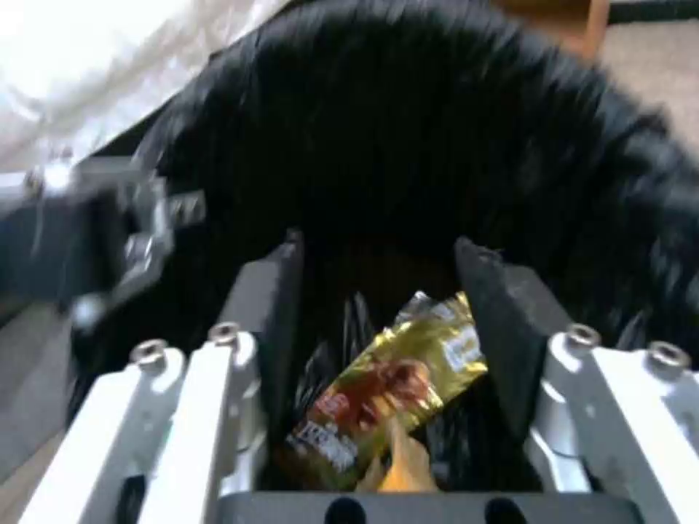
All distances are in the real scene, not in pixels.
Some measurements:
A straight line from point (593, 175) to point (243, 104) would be 18.9 cm long.
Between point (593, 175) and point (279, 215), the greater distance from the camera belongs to point (279, 215).
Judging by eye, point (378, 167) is 26.3 cm from the camera.
